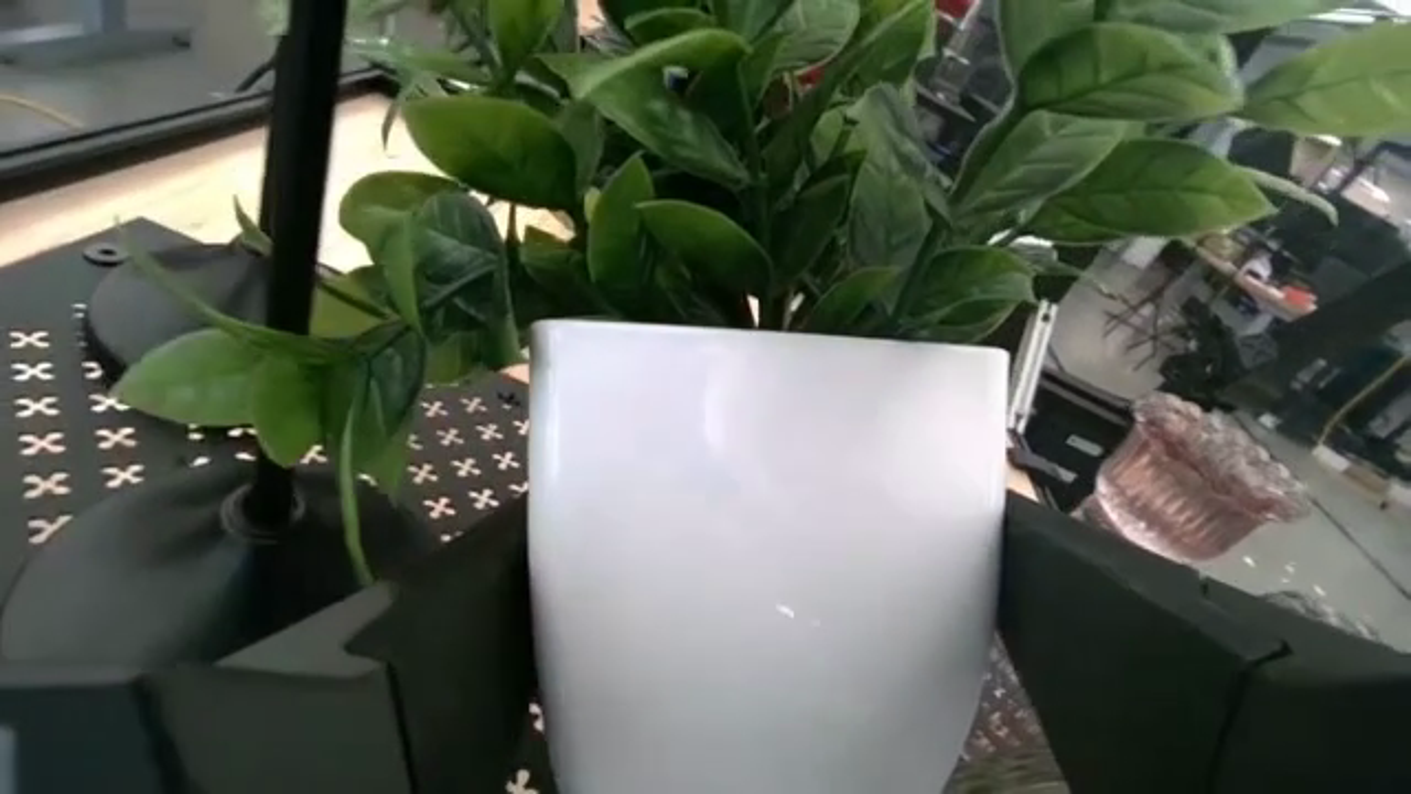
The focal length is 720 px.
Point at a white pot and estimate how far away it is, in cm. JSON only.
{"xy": [766, 466], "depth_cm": 7.7}
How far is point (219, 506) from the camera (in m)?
0.145
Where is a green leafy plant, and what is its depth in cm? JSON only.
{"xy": [752, 197], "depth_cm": 9.0}
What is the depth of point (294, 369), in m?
0.096
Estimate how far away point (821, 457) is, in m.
0.078
